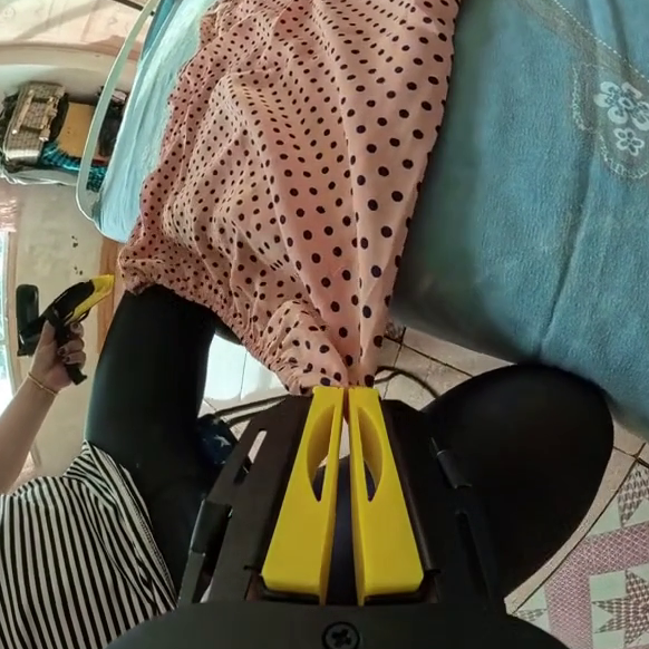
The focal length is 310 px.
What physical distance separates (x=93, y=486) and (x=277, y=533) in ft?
1.121

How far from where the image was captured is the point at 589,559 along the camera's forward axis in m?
0.409

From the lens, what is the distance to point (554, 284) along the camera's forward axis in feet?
0.433

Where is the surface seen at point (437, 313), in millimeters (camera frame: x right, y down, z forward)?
(71, -9, 191)

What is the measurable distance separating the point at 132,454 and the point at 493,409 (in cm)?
35.8

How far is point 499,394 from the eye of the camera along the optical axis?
0.156m

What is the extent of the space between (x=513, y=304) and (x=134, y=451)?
1.254ft

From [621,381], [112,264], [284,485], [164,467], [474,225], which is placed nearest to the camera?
[284,485]

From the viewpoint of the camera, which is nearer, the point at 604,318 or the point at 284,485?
the point at 284,485

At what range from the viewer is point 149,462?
0.947 feet

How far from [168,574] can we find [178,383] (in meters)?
0.236

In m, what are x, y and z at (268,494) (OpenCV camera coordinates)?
(-0.015, 0.042, 0.070)

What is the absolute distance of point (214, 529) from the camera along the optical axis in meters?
0.061

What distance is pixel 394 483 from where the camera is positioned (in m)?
0.072

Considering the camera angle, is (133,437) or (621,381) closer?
(621,381)

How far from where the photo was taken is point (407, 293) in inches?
7.91

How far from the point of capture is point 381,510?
0.065m

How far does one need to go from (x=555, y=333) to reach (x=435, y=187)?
0.362 ft

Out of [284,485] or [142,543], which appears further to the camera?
[142,543]

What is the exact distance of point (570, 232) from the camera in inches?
5.00

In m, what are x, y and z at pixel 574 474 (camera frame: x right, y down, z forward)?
(0.129, 0.069, 0.113)

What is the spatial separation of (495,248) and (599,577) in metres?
0.846

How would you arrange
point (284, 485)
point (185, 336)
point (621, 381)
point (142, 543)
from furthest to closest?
point (185, 336) → point (142, 543) → point (621, 381) → point (284, 485)
